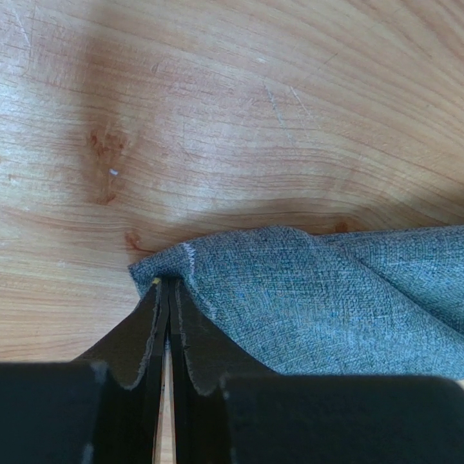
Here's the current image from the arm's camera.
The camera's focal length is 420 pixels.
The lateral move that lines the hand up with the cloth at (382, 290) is 74 mm to the right.
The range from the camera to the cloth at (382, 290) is 144 mm.
